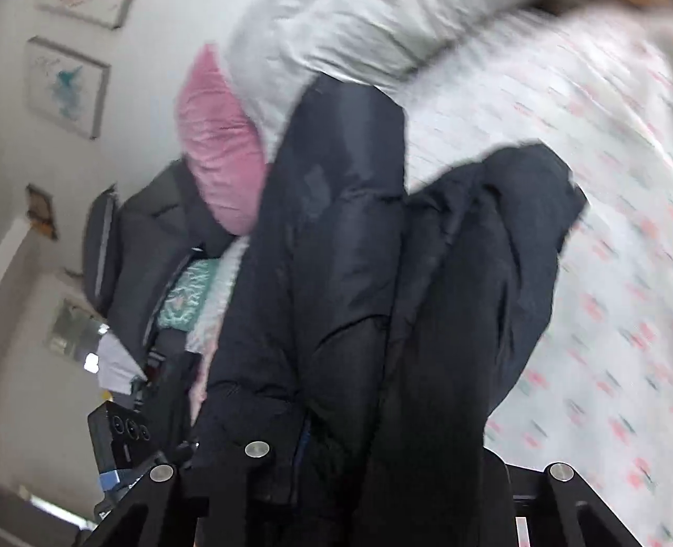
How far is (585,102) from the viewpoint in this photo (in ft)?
0.576

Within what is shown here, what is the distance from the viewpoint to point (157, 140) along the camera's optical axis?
1252 mm

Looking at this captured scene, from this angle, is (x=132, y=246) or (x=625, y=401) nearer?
(x=625, y=401)

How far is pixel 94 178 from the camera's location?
1519mm

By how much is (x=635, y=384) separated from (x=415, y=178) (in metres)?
0.274

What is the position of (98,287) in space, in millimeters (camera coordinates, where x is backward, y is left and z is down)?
(-1117, 1019, 35)

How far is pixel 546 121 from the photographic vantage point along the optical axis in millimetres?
205

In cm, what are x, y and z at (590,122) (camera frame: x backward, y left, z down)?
(-16.9, -18.5, -12.0)

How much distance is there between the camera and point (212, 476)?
0.205 feet

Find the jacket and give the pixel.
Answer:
(350,252)

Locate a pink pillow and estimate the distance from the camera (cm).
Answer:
[219,147], 85.6 cm

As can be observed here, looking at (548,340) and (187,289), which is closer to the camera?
(548,340)

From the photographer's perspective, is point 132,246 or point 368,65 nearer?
point 368,65

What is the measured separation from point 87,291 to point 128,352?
0.327 m

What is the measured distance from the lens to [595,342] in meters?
0.129

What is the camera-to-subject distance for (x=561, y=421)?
12.6 cm

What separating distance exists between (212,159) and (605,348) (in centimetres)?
99.9

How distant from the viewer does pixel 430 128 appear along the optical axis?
340 millimetres

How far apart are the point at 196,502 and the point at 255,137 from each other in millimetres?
864
